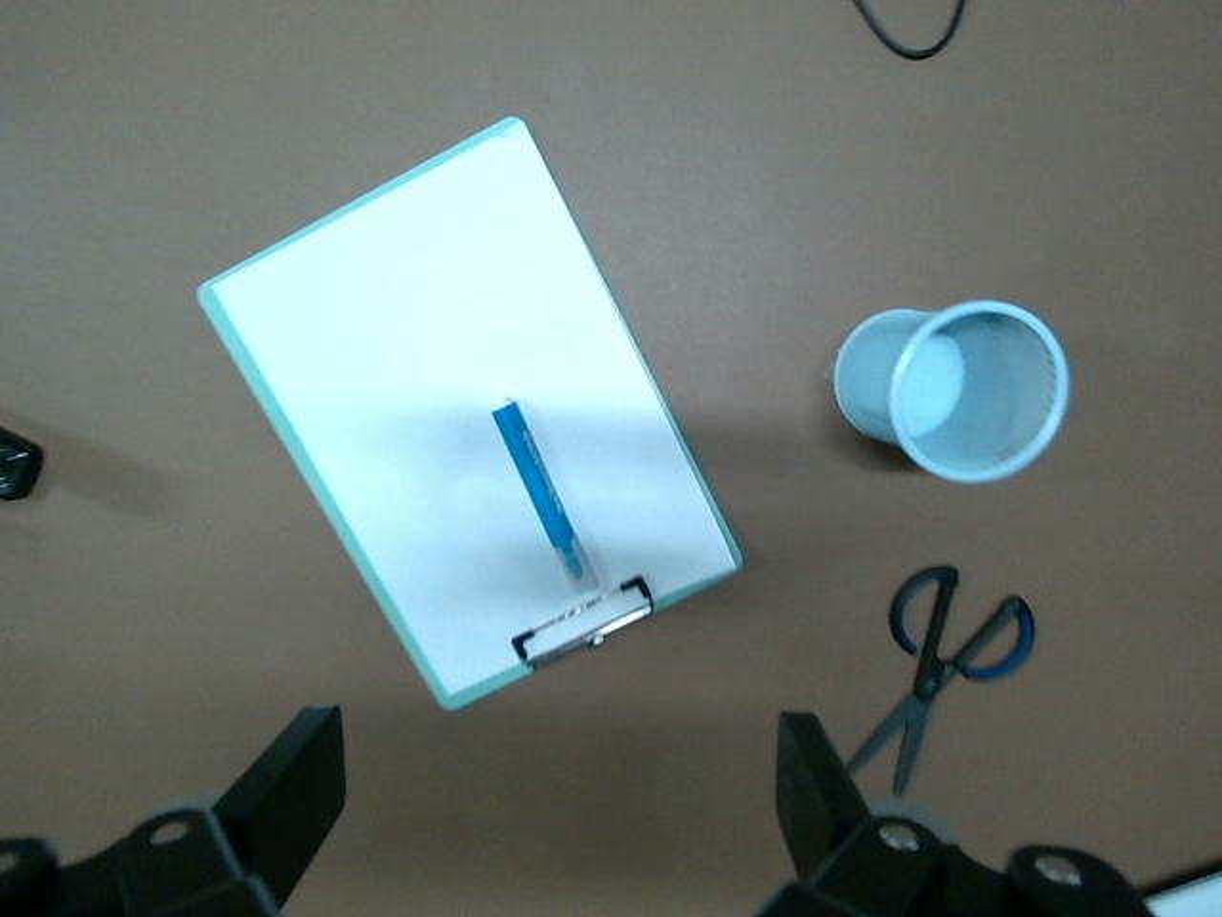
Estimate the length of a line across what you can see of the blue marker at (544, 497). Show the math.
Actual span ≈ 12.8 cm
Endpoints: (502, 404), (585, 586)
Span in pixels = √((585 - 502)² + (586 - 404)²) = 200 px
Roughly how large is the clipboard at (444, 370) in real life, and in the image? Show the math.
Actual span ≈ 30.8 cm
Endpoints: (356, 201), (587, 644)
Span in pixels = √((587 - 356)² + (644 - 201)²) = 500 px
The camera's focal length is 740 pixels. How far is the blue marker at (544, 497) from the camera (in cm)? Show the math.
Distance = focal length × actual span / span in pixels = 740 × 12.8 / 200 = 47.4 cm
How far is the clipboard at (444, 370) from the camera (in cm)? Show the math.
Distance = focal length × actual span / span in pixels = 740 × 30.8 / 500 = 45.6 cm
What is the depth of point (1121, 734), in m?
0.50
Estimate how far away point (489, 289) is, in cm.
44.5
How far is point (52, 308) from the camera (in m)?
0.44
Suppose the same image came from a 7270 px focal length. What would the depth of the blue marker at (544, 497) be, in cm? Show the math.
Distance = focal length × actual span / span in pixels = 7270 × 12.8 / 200 = 465.3 cm
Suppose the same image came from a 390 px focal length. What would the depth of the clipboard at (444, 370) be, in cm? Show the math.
Distance = focal length × actual span / span in pixels = 390 × 30.8 / 500 = 24.0 cm
